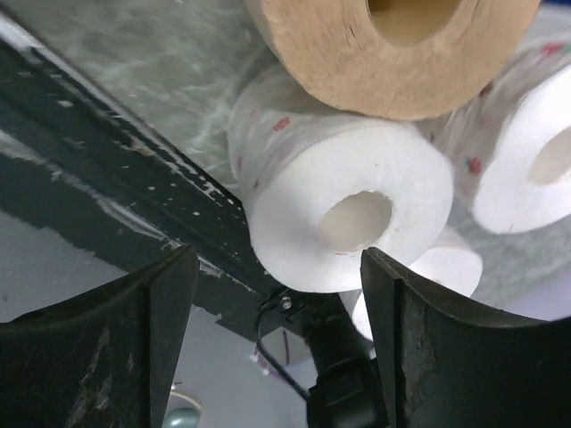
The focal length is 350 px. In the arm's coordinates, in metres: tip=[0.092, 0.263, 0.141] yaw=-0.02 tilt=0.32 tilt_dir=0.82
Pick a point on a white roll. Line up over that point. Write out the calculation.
White roll: at (348, 177)
Spot straight below the gripper: (277, 223)
Offset right in the picture ≈ 0.034 m
Offset up in the picture ≈ 0.021 m
Picture right, in the arm's axes = (cos(yaw), sin(yaw)) = (cos(-0.02), sin(-0.02)) = (1.000, -0.020)
Picture up, in the arm's axes = (-sin(yaw), cos(yaw)) = (0.020, 1.000)
Move = offset right * picture right + offset up * picture up = 0.034 * (1.000, -0.020) + 0.021 * (0.020, 1.000) = (0.034, 0.020) m
Target = tip + move = (0.092, 0.263) + (0.034, 0.020) = (0.126, 0.283) m
Distance to move = sqrt(0.034^2 + 0.020^2) = 0.039 m
Lined up before the move (within 0.02 m)? 0.039 >= 0.02, so no
